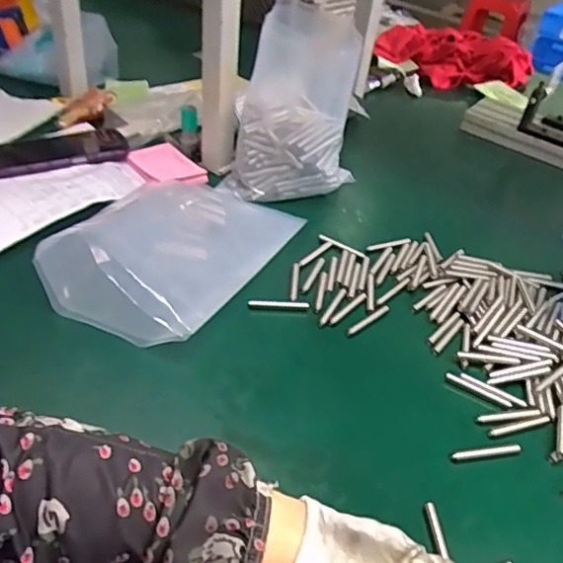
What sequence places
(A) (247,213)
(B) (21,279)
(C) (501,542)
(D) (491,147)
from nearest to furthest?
(C) (501,542)
(B) (21,279)
(A) (247,213)
(D) (491,147)

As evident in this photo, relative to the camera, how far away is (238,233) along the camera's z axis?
655 mm

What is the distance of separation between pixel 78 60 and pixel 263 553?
2.577 ft

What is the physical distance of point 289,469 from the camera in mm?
435

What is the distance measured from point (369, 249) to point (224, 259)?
0.574 ft

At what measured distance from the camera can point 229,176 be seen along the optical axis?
743mm

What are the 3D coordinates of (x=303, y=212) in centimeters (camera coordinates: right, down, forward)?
(2.8, -8.6, 72.5)

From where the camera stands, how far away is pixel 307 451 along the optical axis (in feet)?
1.47

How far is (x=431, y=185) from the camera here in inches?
39.68

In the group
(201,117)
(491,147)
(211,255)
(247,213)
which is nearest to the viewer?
(211,255)

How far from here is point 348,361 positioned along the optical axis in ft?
1.74

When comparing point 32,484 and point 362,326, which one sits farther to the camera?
point 362,326

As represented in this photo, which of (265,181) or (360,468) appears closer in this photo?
(360,468)

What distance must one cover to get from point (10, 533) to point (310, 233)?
46.6cm

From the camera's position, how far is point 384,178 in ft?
3.32

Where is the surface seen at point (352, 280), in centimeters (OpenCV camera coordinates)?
(7.5, -0.2, 61.2)

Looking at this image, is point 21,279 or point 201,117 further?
point 201,117

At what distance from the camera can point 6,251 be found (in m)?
0.56

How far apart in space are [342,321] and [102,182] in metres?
0.34

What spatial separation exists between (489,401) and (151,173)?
0.49 m

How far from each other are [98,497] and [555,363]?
0.43 metres

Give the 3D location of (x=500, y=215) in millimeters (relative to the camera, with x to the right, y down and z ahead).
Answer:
(375, -113, 991)

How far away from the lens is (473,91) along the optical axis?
1144mm
